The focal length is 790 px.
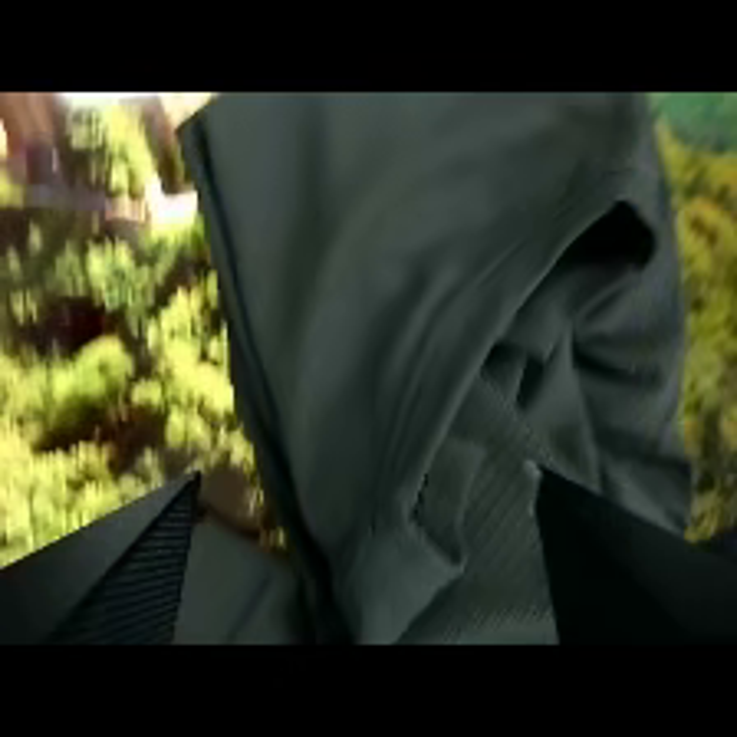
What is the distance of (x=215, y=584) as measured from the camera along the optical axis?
355mm

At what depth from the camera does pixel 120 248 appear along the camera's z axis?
340mm

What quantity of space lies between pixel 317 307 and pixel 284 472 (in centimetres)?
7.6

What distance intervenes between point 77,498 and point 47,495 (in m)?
0.012

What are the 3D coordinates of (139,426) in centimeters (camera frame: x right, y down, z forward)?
(-8.9, 1.9, 34.6)

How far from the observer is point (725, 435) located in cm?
43.1

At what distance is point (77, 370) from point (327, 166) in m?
0.141

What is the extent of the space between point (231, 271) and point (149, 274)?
36 millimetres

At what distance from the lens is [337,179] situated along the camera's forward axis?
0.352 metres

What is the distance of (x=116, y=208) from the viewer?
1.111ft

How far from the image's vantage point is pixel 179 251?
347 mm

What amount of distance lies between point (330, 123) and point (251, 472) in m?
0.161

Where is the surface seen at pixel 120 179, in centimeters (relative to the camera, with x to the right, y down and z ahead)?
(-9.6, -8.7, 33.9)

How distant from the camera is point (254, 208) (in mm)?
345

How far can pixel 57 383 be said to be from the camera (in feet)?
1.103

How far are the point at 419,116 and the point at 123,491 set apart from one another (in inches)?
8.49

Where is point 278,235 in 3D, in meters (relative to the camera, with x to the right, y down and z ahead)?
(-0.029, -0.065, 0.348)

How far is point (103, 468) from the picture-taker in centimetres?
34.3
